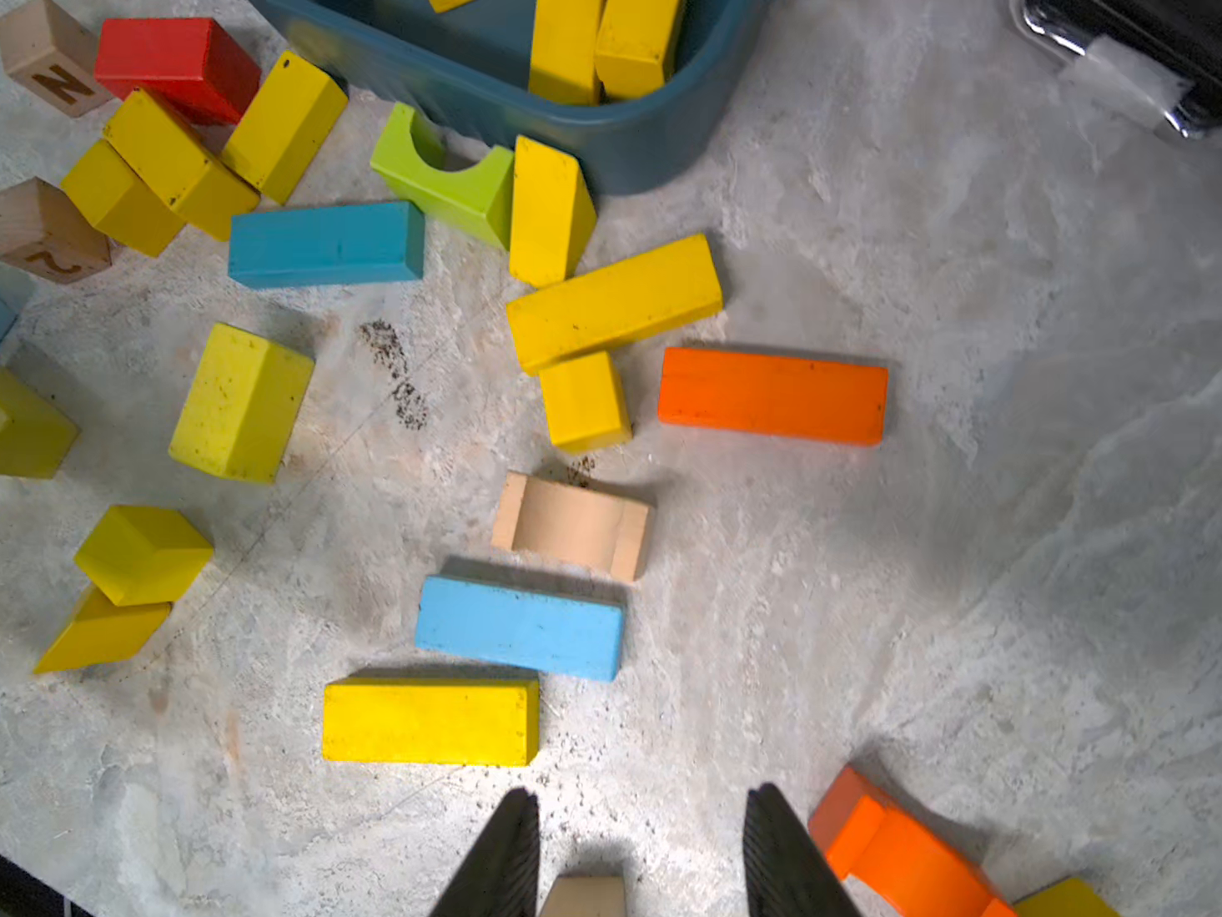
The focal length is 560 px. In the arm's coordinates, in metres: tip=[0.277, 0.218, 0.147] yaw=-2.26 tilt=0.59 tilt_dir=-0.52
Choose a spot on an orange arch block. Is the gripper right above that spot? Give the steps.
Orange arch block: pixel (877, 846)
Going straight down, the gripper lands at: (663, 667)
Offset right in the picture: about 0.078 m
Offset up in the picture: about -0.055 m
Picture right, in the arm's axes = (cos(yaw), sin(yaw)) = (cos(-2.26), sin(-2.26)) = (-0.636, -0.772)
Picture up, in the arm's axes = (-sin(yaw), cos(yaw)) = (0.772, -0.636)
Move = offset right * picture right + offset up * picture up = 0.078 * (-0.636, -0.772) + (-0.055) * (0.772, -0.636) = (-0.092, -0.025) m
Goal = tip + move = (0.277, 0.218) + (-0.092, -0.025) = (0.185, 0.193) m
Distance to move = sqrt((-0.092)^2 + (-0.025)^2) = 0.095 m
Lined up (within 0.02 m)? 0.095 >= 0.02, so no
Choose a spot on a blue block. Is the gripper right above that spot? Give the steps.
Blue block: pixel (493, 623)
Going straight down, the gripper lands at: (663, 667)
Offset right in the picture: about -0.070 m
Offset up in the picture: about 0.017 m
Picture right, in the arm's axes = (cos(yaw), sin(yaw)) = (cos(-2.26), sin(-2.26)) = (-0.636, -0.772)
Picture up, in the arm's axes = (-sin(yaw), cos(yaw)) = (0.772, -0.636)
Move = offset right * picture right + offset up * picture up = -0.070 * (-0.636, -0.772) + 0.017 * (0.772, -0.636) = (0.058, 0.043) m
Goal = tip + move = (0.277, 0.218) + (0.058, 0.043) = (0.335, 0.261) m
Distance to move = sqrt(0.058^2 + 0.043^2) = 0.072 m
Lined up (within 0.02 m)? 0.072 >= 0.02, so no
